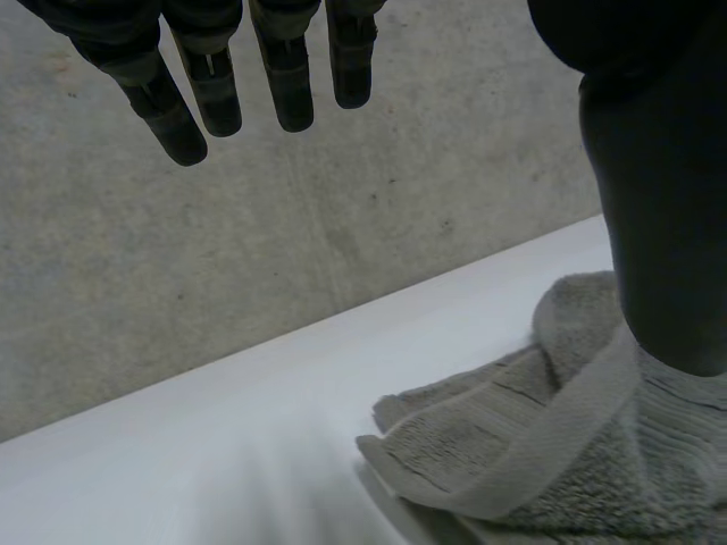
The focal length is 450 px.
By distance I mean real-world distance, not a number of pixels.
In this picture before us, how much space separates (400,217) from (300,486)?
1.565 feet

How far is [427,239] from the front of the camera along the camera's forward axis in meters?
0.719

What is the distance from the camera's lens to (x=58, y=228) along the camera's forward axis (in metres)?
0.537

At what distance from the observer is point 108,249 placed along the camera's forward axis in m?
0.558

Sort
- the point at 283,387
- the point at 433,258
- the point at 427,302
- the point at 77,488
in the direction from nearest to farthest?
the point at 77,488 < the point at 283,387 < the point at 427,302 < the point at 433,258

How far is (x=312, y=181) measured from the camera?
0.645 m

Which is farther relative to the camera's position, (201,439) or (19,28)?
(19,28)

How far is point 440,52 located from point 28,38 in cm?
54.6

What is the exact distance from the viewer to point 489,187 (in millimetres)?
753

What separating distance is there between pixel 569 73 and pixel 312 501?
32.56 inches

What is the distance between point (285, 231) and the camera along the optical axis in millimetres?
636

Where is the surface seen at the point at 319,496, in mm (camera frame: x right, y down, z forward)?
(-28, 138, 278)

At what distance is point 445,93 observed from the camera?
27.96 inches

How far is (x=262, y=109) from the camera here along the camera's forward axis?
612 millimetres

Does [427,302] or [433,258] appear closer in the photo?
[427,302]

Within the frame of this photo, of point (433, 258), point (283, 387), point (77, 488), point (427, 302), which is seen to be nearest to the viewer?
point (77, 488)

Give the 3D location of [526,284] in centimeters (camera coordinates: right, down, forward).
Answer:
(20.4, 1.0, 56.0)

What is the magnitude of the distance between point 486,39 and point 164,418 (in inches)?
28.64

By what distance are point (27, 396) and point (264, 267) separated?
1.069 feet

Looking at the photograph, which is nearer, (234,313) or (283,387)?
(283,387)

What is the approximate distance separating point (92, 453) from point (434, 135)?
613 mm

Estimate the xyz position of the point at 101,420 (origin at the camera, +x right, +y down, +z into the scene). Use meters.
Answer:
(-0.301, 0.166, 0.507)

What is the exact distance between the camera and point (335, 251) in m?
0.666
